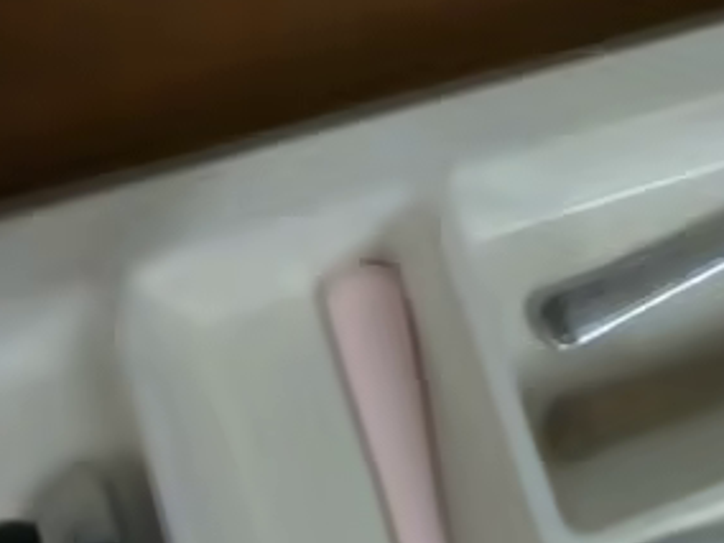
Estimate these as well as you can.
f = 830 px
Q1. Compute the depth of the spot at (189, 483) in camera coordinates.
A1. roughly 217 mm

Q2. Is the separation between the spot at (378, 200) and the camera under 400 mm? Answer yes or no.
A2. yes

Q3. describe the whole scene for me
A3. A close, blurry view of a pale tray with several compartments, set against a dark brown surface. A pink handle lies in the middle compartment and a shiny metal handle lies in the one on the right. Something grey and something black are partly visible at the lower left.

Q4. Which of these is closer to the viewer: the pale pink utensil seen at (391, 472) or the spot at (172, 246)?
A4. the spot at (172, 246)

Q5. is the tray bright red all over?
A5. No, the tray is a pale off-white.

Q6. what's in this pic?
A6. A blurry close-up of a light divided tray holding a pink handle and a silver metal one.

